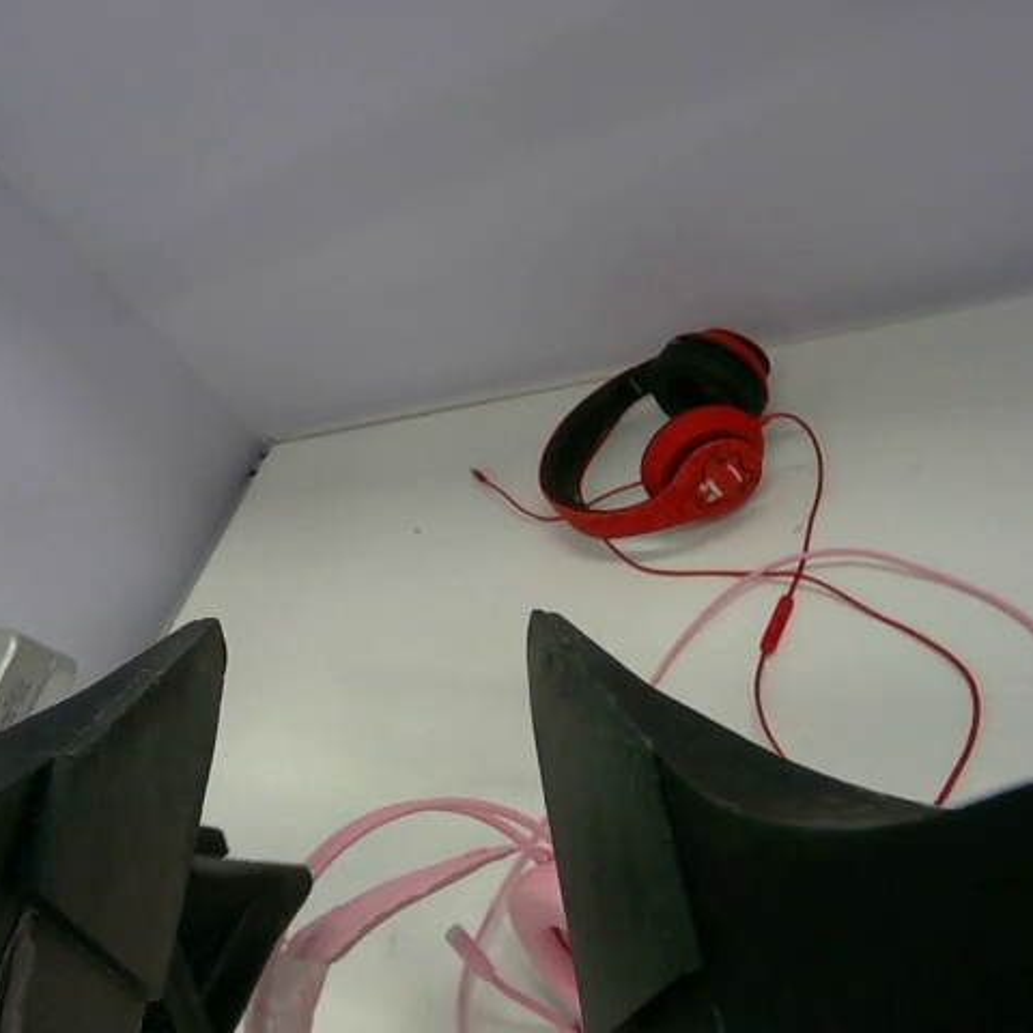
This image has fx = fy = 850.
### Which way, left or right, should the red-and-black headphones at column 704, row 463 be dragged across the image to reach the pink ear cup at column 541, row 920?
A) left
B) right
A

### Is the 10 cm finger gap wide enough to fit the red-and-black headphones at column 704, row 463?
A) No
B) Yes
A

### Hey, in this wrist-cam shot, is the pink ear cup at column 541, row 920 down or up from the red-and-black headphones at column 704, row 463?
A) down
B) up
A

